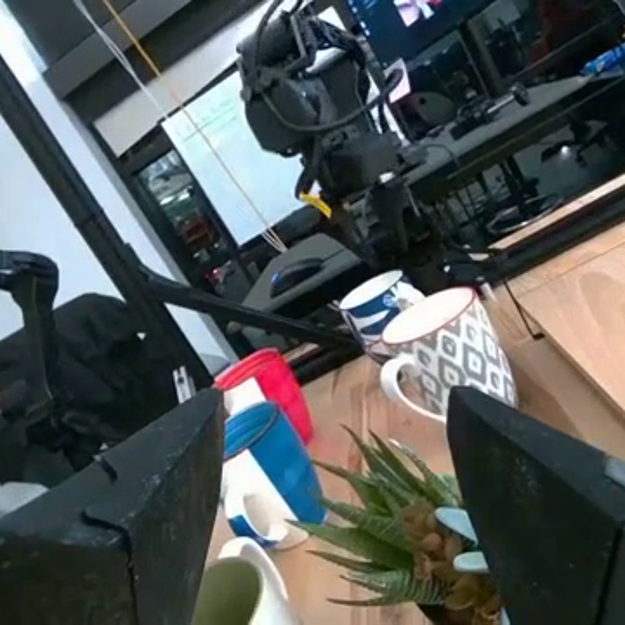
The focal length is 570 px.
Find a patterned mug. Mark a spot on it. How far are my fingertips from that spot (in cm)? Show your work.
Where the fingertips would meet: at (343, 412), depth ≈ 10.9 cm
Patterned mug: at (438, 337), depth ≈ 42.6 cm
Ahead = object depth - fingertip depth = 42.6 - 10.9 = 31.7 cm
Right of the fingertips ≈ 10.2 cm
Down from the fingertips ≈ -0.2 cm
Straight-line distance = √(ahead² + right² + down²) = √(31.7² + 10.2² + (-0.2)²) = 33.3 cm
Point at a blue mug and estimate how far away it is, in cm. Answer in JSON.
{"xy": [271, 493], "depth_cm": 44.4}
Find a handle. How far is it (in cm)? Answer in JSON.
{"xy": [391, 370], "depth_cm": 44.1}
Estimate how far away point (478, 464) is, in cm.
9.2
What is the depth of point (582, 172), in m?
3.021
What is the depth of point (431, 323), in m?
0.444
